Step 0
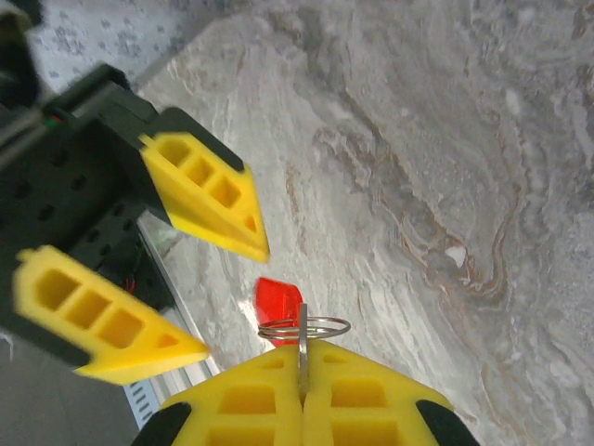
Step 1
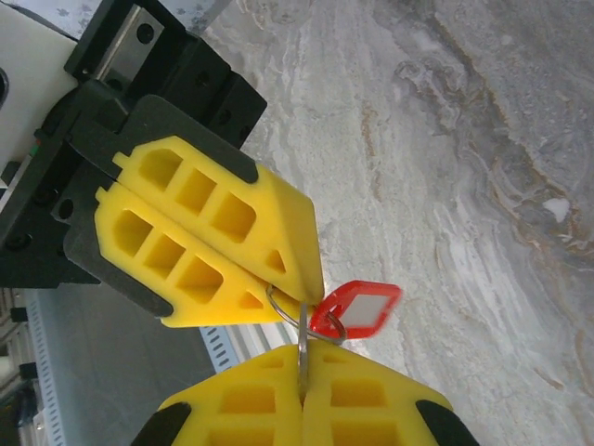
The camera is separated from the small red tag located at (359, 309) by 121 millimetres.
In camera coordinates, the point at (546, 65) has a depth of 344 millimetres.
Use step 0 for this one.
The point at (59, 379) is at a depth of 506 millimetres.
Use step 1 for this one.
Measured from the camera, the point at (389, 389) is 67 millimetres away.
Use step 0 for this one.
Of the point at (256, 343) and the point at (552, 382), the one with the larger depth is the point at (256, 343).
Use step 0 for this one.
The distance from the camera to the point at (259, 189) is 473 millimetres.
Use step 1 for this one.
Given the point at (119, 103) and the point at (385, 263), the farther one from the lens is the point at (385, 263).
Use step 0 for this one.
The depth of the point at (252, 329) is 424 millimetres.
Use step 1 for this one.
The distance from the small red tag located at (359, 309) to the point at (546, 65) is 360 millimetres.
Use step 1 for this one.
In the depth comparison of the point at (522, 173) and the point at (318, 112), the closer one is the point at (522, 173).
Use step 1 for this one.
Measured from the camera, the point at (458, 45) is 388 millimetres away.
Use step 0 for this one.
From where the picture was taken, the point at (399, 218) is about 399 millimetres away.
